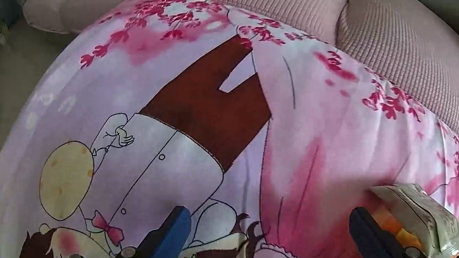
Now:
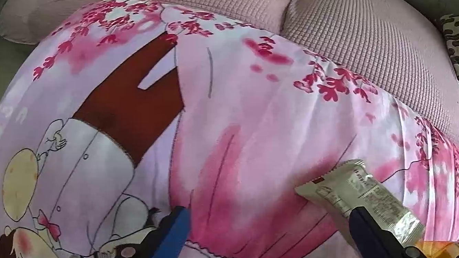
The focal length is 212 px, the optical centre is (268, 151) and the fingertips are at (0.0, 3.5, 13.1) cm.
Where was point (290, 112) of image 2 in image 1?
[361, 127]
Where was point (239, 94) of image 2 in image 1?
[319, 107]
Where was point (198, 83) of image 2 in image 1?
[281, 92]
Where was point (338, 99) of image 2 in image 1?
[396, 117]
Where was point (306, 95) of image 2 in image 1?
[372, 112]
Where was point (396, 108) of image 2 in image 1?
[439, 127]
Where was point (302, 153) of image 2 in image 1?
[371, 165]
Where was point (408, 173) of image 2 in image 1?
[448, 188]
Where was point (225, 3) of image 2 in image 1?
[285, 11]
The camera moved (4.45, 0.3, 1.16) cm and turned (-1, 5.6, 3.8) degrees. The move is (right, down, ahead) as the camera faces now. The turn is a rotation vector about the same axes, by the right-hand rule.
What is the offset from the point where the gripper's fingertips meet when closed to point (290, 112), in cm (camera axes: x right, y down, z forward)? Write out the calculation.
Match in image 1: (361, 127)
Lens distortion: too large to triangulate
Depth by eye: about 16.5 cm
Right of the camera = (x - centre x) * depth / focal length = (290 - 268) * 16.5 / 212 = 1.7 cm
Down from the camera = (y - centre y) * depth / focal length = (112 - 151) * 16.5 / 212 = -3.0 cm
From the fingertips = (right, down, depth) - fingertips = (1.7, -3.0, 16.5) - (0.0, 3.5, 13.1) = (1.7, -6.5, 3.4) cm
Between the fingers? no
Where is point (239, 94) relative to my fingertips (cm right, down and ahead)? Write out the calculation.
Match in image 1: (319, 107)
Lens distortion: small
With the camera's turn undone = (319, 107) rotated by (1, -5.6, -3.8) degrees = (295, 101)
Shift in x = 295 - 239 = 56 px
Pixels from centre = 295 - 268 = 27 px
Depth = (focal length * move right - pixels from centre * move ahead) / shift = (212 * 4.45 - 27 * 1.16) / 56 = (943.4 - 31.32) / 56 = 912.08 / 56 = 16.3 cm
Right of the camera = (x - centre x) * depth / focal length = (239 - 268) * 16.3 / 212 = -2.2 cm
Down from the camera = (y - centre y) * depth / focal length = (94 - 151) * 16.3 / 212 = -4.4 cm
From the fingertips = (right, down, depth) - fingertips = (-2.2, -4.4, 16.3) - (0.0, 3.5, 13.1) = (-2.2, -7.9, 3.2) cm
Between the fingers? no
